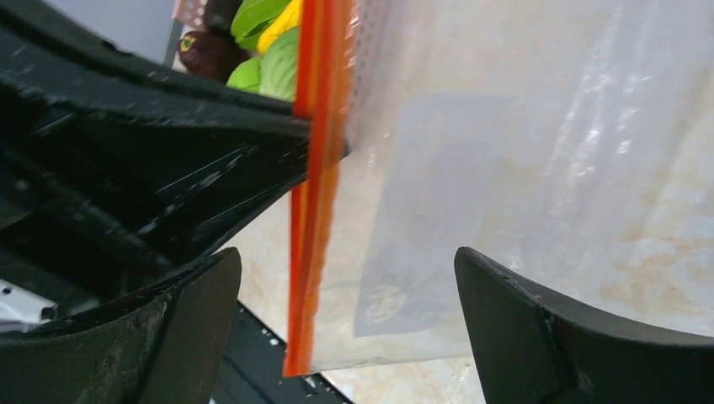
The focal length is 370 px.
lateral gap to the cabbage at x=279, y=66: left by 68 millimetres
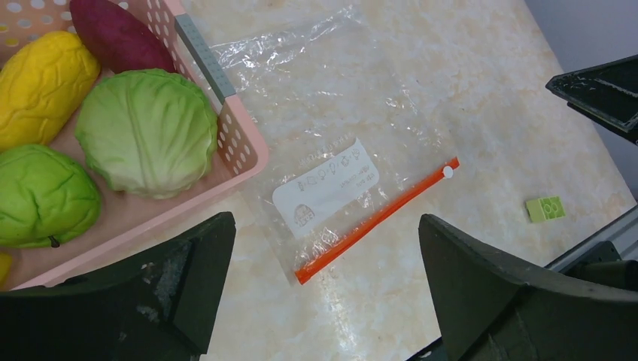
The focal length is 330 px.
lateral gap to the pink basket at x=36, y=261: left by 217 millimetres
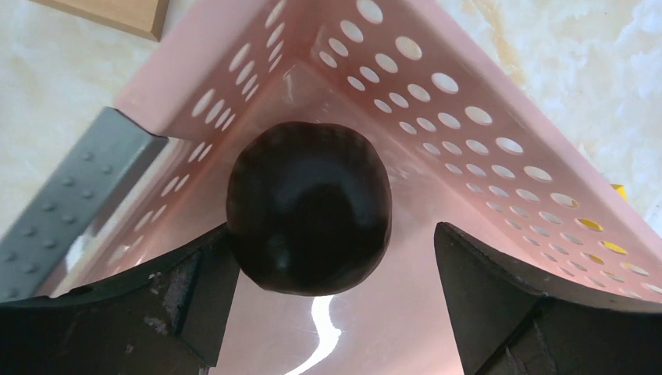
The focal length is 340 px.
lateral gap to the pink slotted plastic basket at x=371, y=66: right by 13 millimetres
